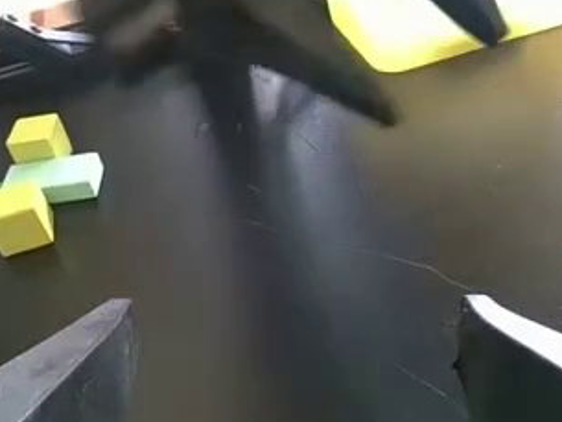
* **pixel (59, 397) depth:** 71 millimeters
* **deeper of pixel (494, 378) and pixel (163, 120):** pixel (163, 120)
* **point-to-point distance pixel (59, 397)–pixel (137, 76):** 444 millimeters
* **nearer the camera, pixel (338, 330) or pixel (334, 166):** pixel (338, 330)
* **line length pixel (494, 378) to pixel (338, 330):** 191 millimeters
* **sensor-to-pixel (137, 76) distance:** 485 millimeters
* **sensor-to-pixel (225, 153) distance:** 393 millimeters
